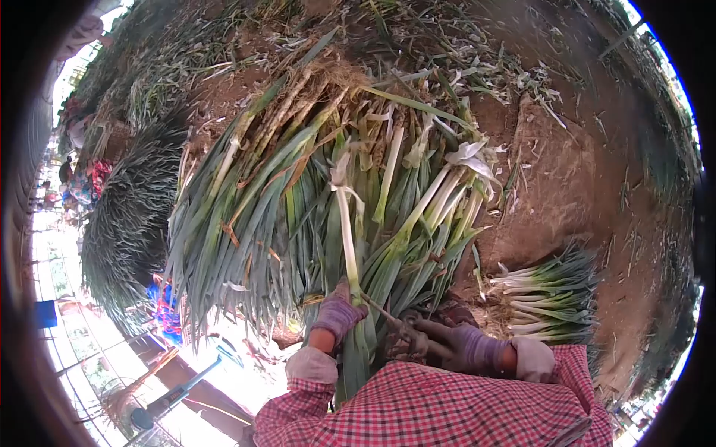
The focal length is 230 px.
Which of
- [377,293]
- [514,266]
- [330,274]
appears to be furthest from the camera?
[514,266]

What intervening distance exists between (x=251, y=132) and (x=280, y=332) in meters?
1.218

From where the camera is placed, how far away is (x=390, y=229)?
0.651 m

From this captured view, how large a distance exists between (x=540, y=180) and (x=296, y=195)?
4.943 feet

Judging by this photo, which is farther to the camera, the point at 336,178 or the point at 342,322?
the point at 336,178

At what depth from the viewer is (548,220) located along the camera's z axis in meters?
1.164

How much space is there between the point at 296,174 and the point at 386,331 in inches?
19.09

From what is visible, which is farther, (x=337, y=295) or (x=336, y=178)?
(x=336, y=178)

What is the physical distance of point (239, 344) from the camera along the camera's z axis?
51.67 inches

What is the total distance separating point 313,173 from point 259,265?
12.39 inches

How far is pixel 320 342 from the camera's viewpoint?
33.2 centimetres

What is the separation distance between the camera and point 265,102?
0.521m

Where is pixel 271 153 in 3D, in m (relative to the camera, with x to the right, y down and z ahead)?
(-0.243, -0.206, 0.568)

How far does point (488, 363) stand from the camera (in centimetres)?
27.4

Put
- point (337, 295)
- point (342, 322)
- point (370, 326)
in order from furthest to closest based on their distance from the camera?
point (370, 326), point (337, 295), point (342, 322)

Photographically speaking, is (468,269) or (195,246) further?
(468,269)

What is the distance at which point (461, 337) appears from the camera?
12.56 inches

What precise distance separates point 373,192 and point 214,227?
0.478 metres

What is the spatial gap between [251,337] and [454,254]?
1.386 meters

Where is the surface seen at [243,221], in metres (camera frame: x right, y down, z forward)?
(-0.324, -0.022, 0.577)

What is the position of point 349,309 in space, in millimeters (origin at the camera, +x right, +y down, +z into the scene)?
(-19, 140, 385)

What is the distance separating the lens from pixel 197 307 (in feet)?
1.941

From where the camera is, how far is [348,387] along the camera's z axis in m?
0.334
